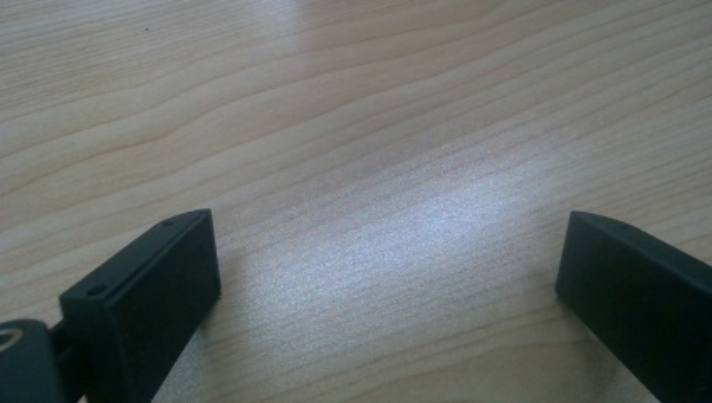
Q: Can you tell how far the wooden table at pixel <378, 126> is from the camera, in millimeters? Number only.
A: 125
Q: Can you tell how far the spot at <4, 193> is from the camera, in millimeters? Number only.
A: 113
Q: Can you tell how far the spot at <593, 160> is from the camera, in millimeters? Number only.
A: 119
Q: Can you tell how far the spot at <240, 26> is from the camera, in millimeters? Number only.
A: 148
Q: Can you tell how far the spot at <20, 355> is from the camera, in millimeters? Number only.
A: 48
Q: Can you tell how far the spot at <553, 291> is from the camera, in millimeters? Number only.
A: 101
